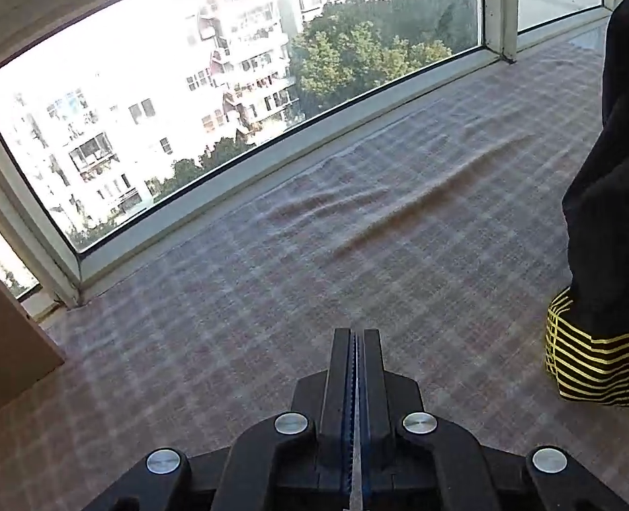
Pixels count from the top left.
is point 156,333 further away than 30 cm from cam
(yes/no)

Yes

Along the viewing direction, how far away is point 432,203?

47.4 cm

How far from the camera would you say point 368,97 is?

64.2 cm

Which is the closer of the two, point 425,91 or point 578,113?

Point 578,113

